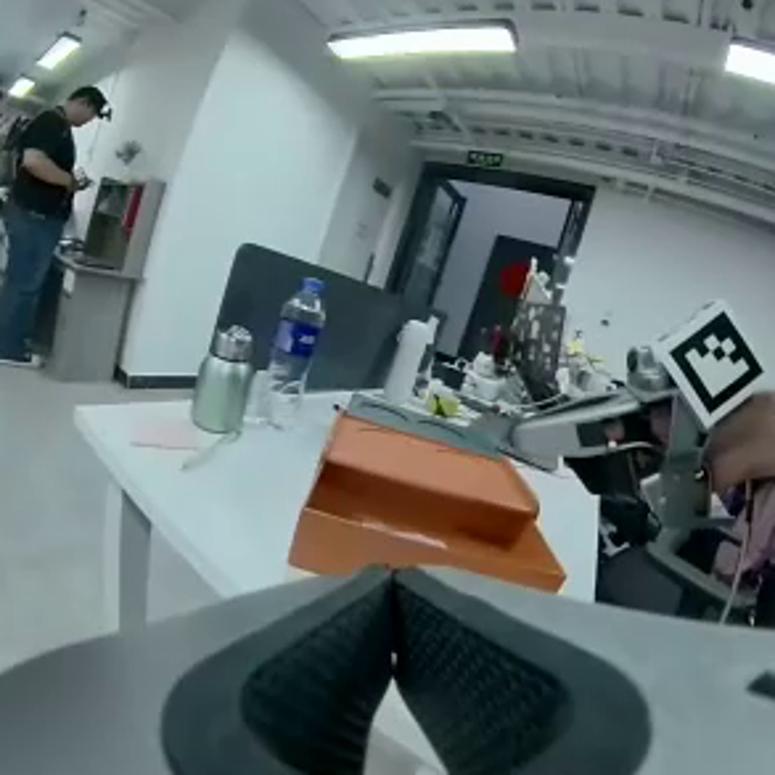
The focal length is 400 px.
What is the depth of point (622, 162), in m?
2.85
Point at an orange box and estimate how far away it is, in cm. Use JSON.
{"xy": [421, 495], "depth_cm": 40.5}
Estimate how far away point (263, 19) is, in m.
2.05
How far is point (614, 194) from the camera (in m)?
3.13
